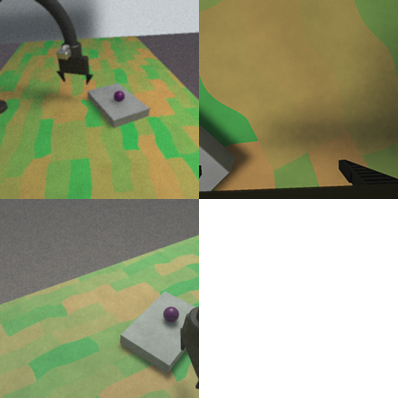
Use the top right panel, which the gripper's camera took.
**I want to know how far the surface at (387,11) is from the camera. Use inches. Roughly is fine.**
9

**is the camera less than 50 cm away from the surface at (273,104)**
yes

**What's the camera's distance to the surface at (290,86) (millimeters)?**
213

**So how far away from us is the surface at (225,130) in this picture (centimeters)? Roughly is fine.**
21

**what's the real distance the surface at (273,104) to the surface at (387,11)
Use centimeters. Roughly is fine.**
15

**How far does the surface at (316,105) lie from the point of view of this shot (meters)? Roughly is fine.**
0.22

